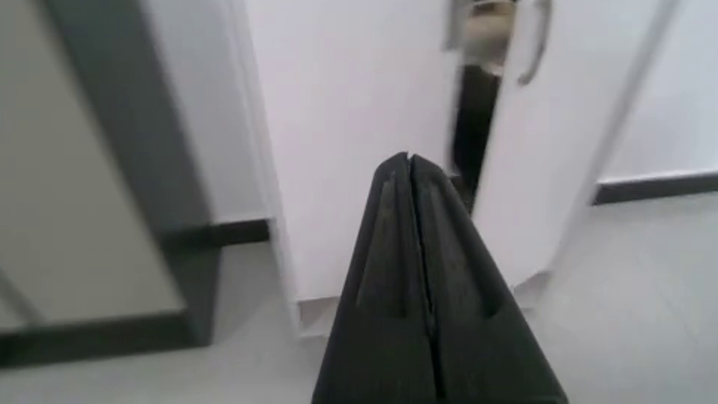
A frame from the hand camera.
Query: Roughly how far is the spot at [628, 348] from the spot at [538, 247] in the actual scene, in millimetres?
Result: 323 millimetres
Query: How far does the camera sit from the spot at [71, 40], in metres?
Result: 0.515 metres
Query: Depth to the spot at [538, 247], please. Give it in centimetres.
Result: 83.7 centimetres
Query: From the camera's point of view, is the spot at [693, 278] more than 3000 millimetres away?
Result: no
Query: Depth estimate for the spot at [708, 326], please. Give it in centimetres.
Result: 97.6 centimetres
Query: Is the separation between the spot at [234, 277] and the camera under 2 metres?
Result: yes
